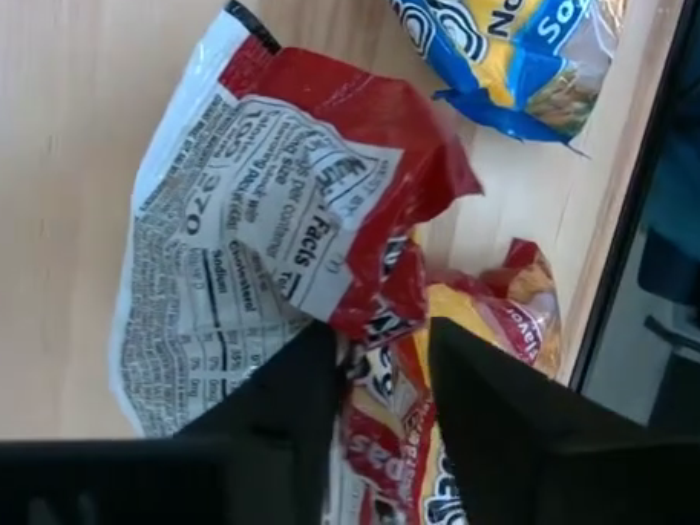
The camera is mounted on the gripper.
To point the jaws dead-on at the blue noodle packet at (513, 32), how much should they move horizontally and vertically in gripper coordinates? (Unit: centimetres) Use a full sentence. It's 4.8 centimetres to the right and 6.9 centimetres up in the gripper's frame.
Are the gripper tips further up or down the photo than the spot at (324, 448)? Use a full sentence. The gripper tips are further up in the photo.
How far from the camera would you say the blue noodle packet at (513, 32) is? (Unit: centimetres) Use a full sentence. The blue noodle packet at (513, 32) has a depth from the camera of 16.3 centimetres.
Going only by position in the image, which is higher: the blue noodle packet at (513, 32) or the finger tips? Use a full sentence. The blue noodle packet at (513, 32) is higher in the image.
